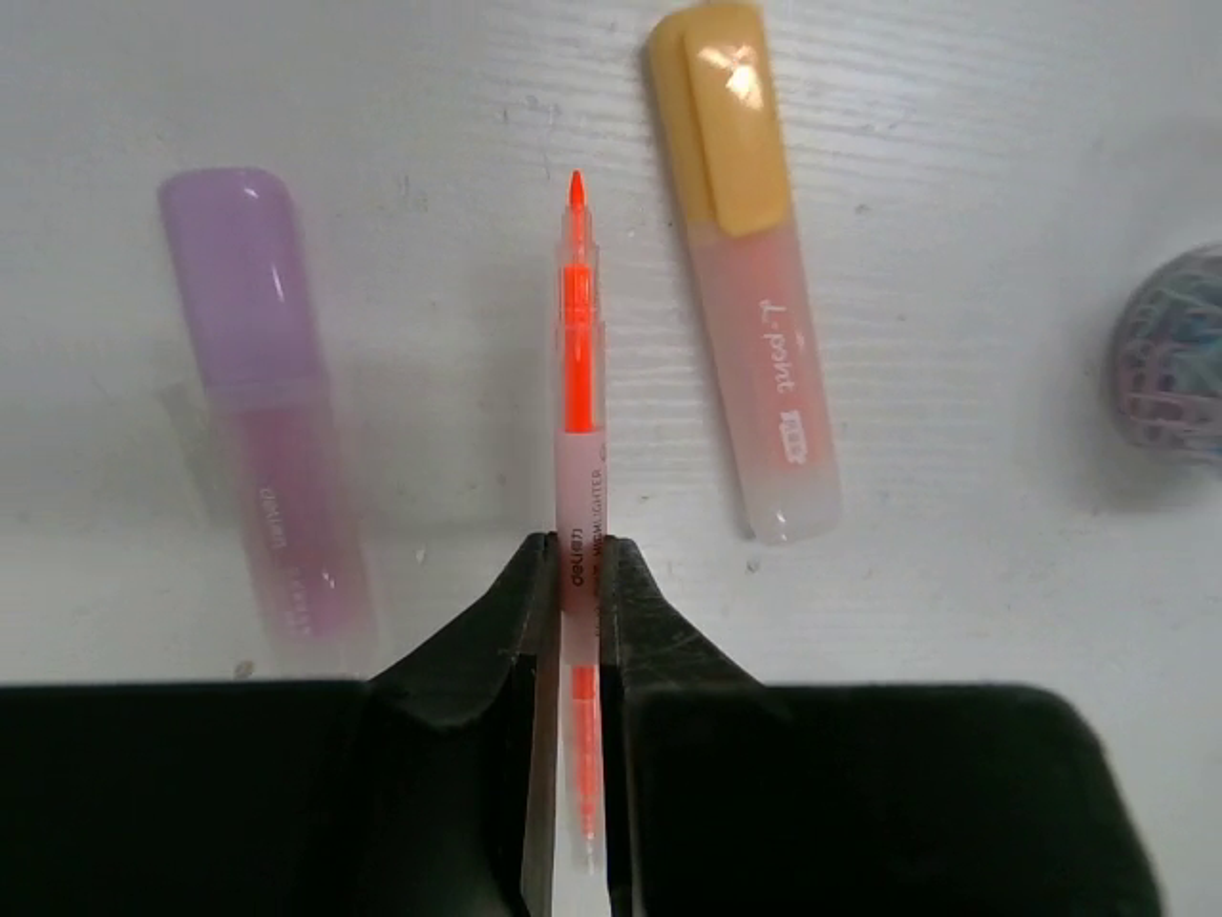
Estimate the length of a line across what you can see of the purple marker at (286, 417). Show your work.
Real size ≈ 2.3 cm
Endpoints: (223, 432), (330, 408)
Apparent size = √((330 - 223)² + (432 - 408)²) = 110 px
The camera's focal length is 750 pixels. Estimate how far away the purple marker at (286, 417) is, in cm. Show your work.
Depth = focal length × real size / apparent size = 750 × 2.3 / 110 = 15.7 cm
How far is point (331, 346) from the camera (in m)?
0.165
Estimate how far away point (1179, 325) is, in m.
0.172
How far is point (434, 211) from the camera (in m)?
0.160
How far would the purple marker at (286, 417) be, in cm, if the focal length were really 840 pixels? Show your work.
Depth = focal length × real size / apparent size = 840 × 2.3 / 110 = 17.6 cm
